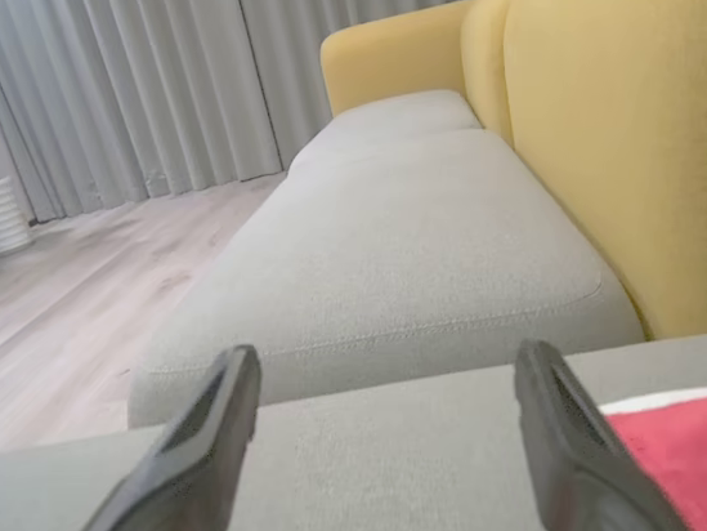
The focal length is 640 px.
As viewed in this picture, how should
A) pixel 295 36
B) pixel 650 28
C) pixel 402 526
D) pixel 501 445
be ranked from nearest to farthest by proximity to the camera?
pixel 402 526 < pixel 501 445 < pixel 650 28 < pixel 295 36

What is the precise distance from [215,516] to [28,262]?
340.9 centimetres

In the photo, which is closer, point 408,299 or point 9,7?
point 408,299

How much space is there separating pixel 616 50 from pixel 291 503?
22.17 inches

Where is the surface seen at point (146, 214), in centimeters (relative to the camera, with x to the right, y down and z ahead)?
(-117.1, -28.3, 365.5)

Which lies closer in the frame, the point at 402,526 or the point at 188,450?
the point at 188,450

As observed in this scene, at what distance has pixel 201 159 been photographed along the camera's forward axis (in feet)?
13.253

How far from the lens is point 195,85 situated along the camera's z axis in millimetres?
3887

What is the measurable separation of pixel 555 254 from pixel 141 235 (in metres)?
2.721

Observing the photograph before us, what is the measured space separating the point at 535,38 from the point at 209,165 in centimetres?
316.5

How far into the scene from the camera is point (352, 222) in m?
0.950

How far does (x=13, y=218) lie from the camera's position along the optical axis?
3.450m

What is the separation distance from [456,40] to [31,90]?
2.666 metres

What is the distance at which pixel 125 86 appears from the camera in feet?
12.864

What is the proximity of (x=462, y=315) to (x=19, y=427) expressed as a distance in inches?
47.03

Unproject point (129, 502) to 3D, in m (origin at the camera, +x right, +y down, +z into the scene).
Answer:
(-0.027, 0.029, 0.076)

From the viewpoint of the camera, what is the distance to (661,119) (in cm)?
56.0

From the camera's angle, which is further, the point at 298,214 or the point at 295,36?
the point at 295,36

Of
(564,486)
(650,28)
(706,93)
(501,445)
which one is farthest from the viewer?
(650,28)

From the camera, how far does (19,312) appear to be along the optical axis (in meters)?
2.304

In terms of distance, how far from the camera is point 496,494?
31.3cm

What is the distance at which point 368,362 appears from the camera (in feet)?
2.100

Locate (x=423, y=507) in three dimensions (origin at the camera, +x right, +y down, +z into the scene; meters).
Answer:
(0.035, 0.124, 0.316)
